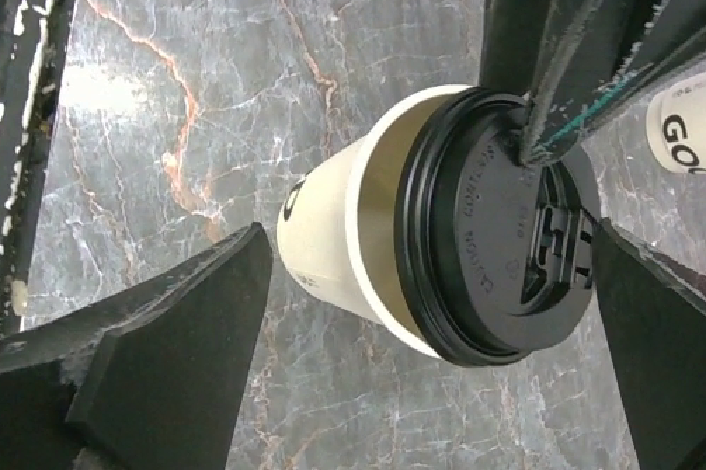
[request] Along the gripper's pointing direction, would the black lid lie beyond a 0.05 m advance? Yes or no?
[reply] no
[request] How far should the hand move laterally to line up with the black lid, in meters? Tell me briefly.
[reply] The left/right gap between the gripper fingers and the black lid measures 0.020 m right.
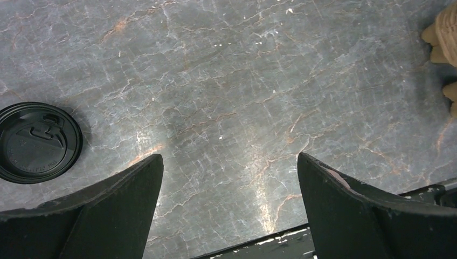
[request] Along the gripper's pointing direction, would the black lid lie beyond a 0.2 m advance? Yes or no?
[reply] no
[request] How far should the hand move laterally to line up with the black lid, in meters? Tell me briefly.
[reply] The left/right gap between the gripper fingers and the black lid measures 0.223 m left.
